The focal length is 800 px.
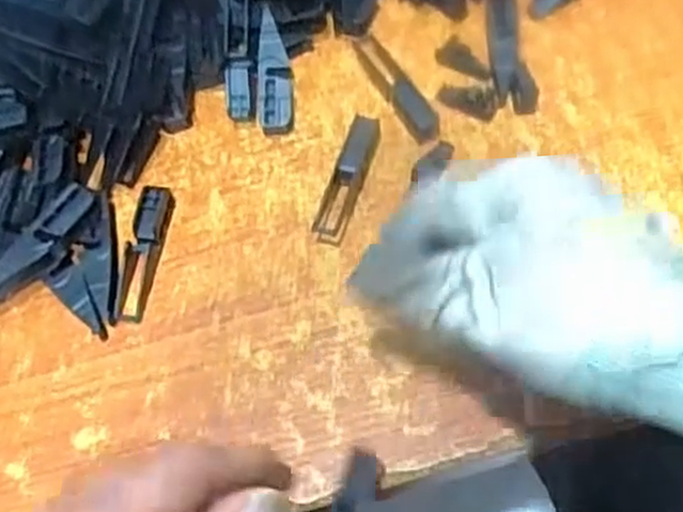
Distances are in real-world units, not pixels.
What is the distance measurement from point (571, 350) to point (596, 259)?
29 millimetres

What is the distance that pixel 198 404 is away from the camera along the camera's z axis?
1.144ft

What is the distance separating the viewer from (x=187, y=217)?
39.2cm

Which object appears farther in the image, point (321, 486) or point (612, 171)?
point (612, 171)

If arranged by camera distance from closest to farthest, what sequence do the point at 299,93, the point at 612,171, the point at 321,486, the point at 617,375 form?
the point at 617,375 < the point at 321,486 < the point at 612,171 < the point at 299,93

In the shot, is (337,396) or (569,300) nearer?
(569,300)

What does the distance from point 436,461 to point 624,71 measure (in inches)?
8.82

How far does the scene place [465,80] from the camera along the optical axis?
41.1cm

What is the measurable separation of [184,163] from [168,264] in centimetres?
5.8

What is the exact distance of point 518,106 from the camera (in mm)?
401

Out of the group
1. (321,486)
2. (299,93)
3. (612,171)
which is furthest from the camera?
(299,93)

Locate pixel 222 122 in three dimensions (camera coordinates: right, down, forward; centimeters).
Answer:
(-6.1, -6.9, 41.7)

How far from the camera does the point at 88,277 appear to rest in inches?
14.60

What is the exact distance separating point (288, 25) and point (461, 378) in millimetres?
210

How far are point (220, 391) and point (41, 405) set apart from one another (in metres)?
0.079

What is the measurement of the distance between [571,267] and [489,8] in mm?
228

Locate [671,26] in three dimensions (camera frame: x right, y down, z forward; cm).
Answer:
(17.5, -12.1, 41.9)

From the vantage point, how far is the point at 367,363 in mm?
348

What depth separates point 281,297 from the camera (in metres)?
0.368

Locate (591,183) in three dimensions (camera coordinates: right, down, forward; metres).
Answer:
(0.082, -0.024, 0.261)

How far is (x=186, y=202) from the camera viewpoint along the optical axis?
39.5 cm

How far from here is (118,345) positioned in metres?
0.364

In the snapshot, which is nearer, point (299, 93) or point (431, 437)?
point (431, 437)
